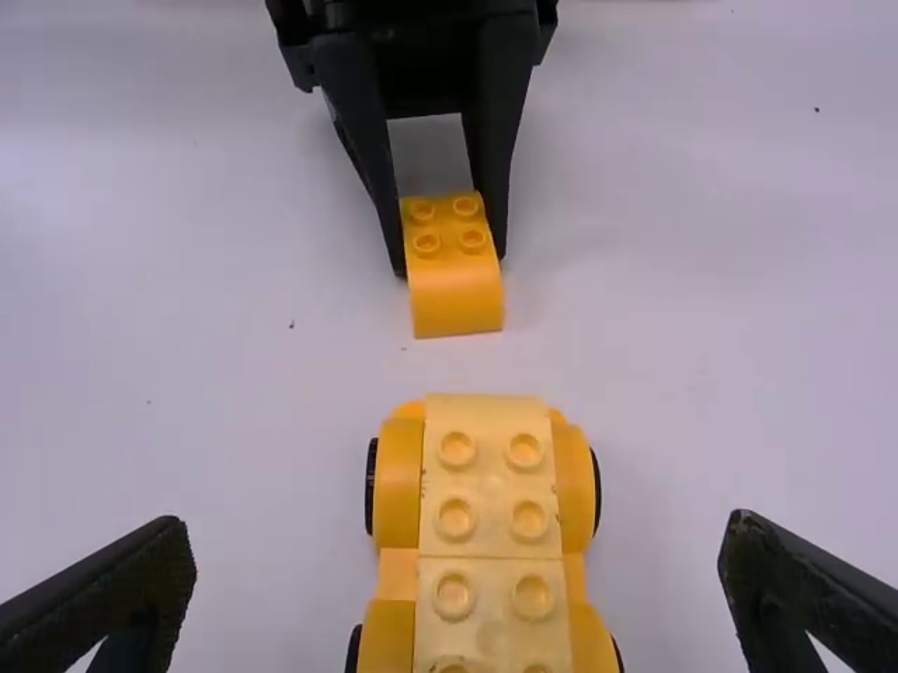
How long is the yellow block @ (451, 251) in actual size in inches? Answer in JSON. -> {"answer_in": 2}
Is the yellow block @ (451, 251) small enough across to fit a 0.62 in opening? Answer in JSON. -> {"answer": false}
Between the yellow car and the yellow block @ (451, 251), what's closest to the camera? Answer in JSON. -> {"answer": "yellow car"}
